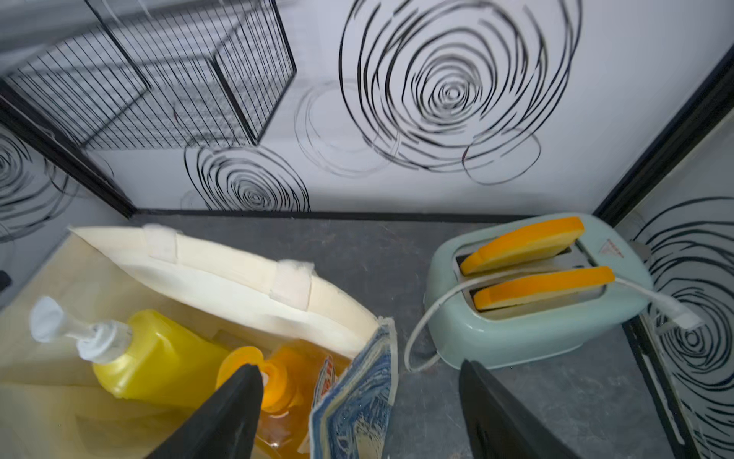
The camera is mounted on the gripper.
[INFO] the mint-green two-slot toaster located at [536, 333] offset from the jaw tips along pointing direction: 5.2 inches
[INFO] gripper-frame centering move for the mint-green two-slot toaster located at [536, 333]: Right by 7.2 inches, down by 4.8 inches
